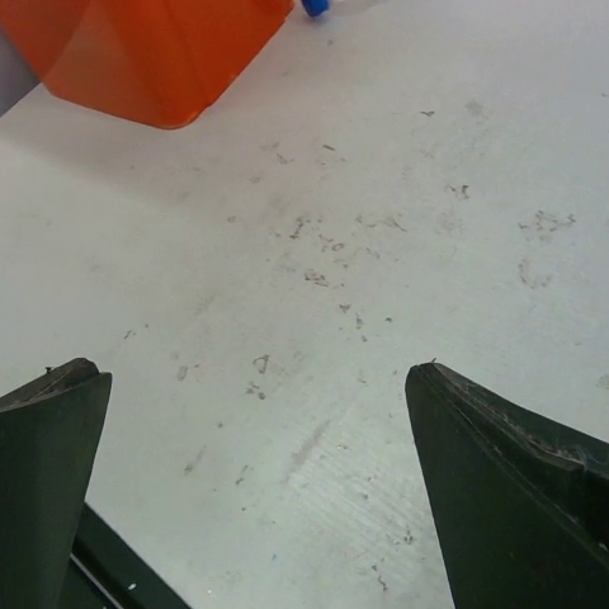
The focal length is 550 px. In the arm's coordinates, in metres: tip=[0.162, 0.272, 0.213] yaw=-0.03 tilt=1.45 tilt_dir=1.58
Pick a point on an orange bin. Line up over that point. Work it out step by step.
Orange bin: pixel (141, 60)
Spot straight below the gripper: (350, 524)
Offset right in the picture ≈ -0.144 m
Offset up in the picture ≈ 0.379 m
Picture right, in the arm's axes = (cos(yaw), sin(yaw)) = (cos(-0.03), sin(-0.03)) = (1.000, -0.030)
Picture up, in the arm's axes = (-sin(yaw), cos(yaw)) = (0.030, 1.000)
Move = offset right × picture right + offset up × picture up = -0.144 × (1.000, -0.030) + 0.379 × (0.030, 1.000) = (-0.133, 0.383) m
Goal = tip + move = (0.162, 0.272) + (-0.133, 0.383) = (0.029, 0.655) m
Length of the move = √((-0.133)² + 0.383²) = 0.405 m
Lined up before the move (within 0.02 m)? 0.405 ≥ 0.02, so no
